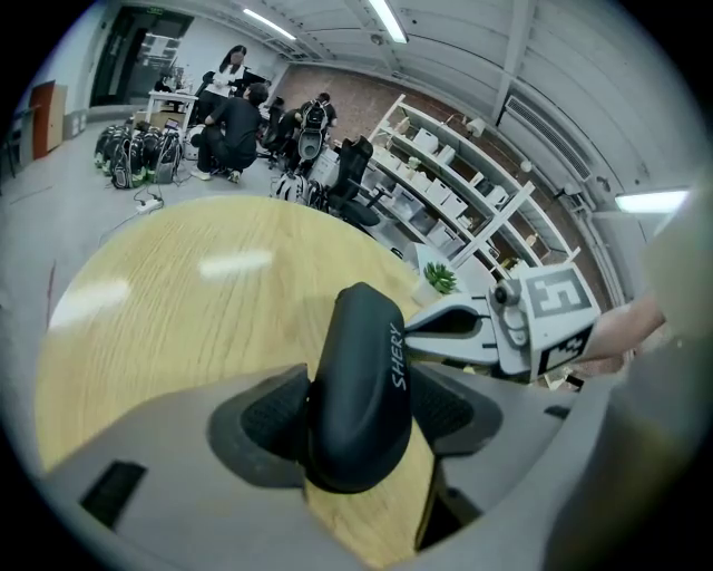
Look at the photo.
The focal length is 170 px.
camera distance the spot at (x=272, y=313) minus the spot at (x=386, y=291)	-13.6cm
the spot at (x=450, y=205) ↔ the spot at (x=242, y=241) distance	222.1cm
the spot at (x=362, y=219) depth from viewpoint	153.3cm
